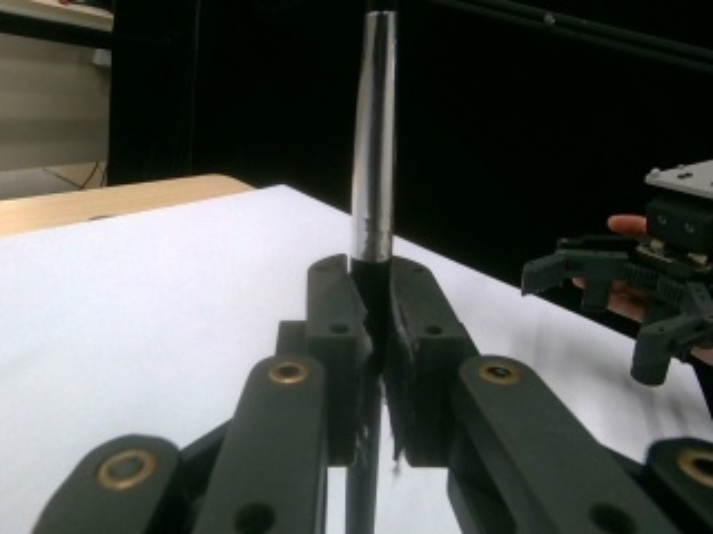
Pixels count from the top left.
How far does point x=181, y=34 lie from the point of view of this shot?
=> 1291 mm
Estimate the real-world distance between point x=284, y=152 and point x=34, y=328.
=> 1175 mm
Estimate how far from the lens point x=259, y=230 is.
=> 484 mm
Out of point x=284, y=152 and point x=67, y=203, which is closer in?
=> point x=67, y=203
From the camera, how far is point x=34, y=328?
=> 257 mm
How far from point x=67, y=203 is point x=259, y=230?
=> 189 mm
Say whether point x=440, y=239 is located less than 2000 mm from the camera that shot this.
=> yes
